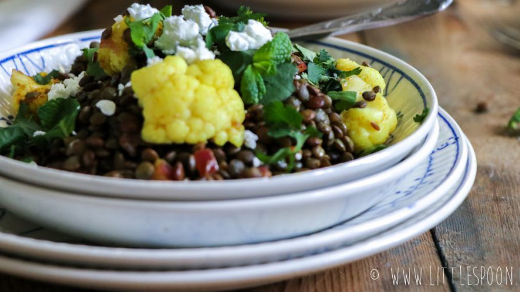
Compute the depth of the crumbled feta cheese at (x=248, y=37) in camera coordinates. About 17.4 inches.
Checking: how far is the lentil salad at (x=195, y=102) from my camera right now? Its depth is about 16.2 inches.
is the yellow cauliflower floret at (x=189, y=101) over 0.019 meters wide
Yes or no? yes
